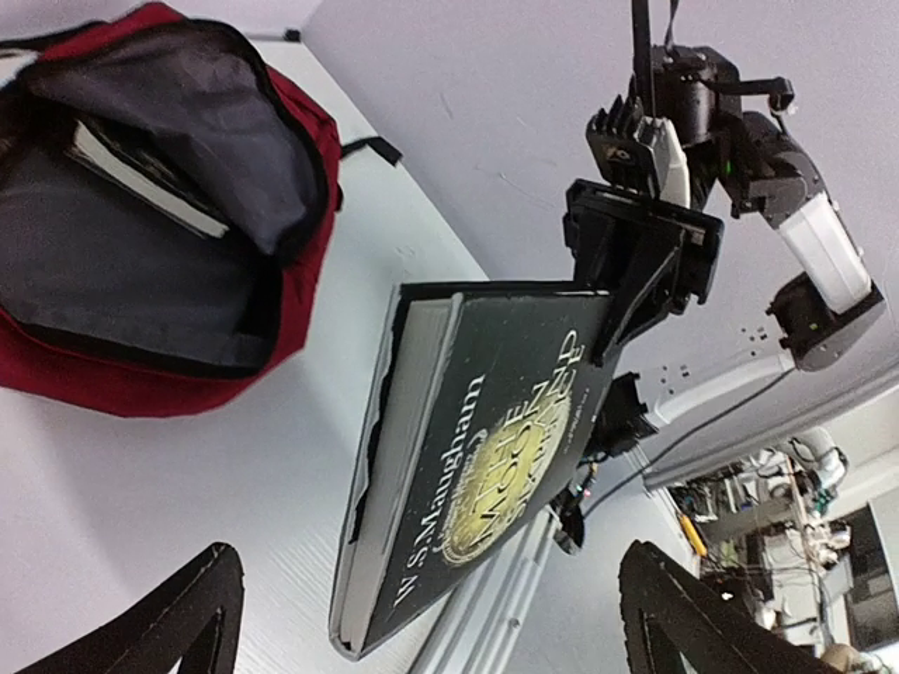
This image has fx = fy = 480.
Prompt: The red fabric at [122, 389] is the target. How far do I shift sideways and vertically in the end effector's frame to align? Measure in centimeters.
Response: left by 21.0 cm; down by 6.5 cm

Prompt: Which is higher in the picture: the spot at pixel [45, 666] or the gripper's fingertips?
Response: the gripper's fingertips

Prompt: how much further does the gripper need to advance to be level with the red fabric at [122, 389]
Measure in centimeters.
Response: 16.2 cm

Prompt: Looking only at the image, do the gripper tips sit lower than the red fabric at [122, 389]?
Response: yes

